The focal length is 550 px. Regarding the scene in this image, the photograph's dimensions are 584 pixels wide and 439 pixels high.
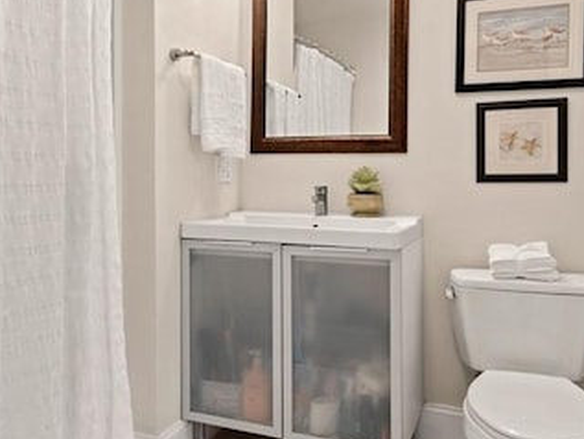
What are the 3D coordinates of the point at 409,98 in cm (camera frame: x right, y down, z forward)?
(48, -51, 233)

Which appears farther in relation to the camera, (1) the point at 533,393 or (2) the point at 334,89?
(2) the point at 334,89

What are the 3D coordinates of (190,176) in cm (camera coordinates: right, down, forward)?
(-41, -18, 219)

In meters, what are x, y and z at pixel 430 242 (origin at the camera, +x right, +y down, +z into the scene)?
(0.56, 0.09, 2.33)

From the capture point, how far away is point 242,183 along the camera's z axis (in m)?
2.58

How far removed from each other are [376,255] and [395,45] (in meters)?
0.96

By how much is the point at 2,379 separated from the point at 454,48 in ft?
6.49

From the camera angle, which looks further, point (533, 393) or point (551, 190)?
point (551, 190)

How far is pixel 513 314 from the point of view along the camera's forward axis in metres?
2.01

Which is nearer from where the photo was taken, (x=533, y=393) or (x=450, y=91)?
(x=533, y=393)

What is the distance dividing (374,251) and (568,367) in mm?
769

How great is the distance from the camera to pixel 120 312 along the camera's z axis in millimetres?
1672

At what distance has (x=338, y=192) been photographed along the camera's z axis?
2440 millimetres

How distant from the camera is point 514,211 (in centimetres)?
222

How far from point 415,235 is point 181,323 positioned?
0.96 m

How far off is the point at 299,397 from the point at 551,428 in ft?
2.65

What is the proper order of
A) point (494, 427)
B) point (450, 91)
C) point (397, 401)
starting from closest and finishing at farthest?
point (494, 427) < point (397, 401) < point (450, 91)

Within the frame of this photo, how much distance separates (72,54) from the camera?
58.5 inches

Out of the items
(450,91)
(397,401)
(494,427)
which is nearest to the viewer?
(494,427)

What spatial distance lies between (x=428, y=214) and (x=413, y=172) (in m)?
0.18

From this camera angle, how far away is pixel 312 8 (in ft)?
7.98

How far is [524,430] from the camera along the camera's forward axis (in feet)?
5.21

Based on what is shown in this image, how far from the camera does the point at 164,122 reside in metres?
2.00
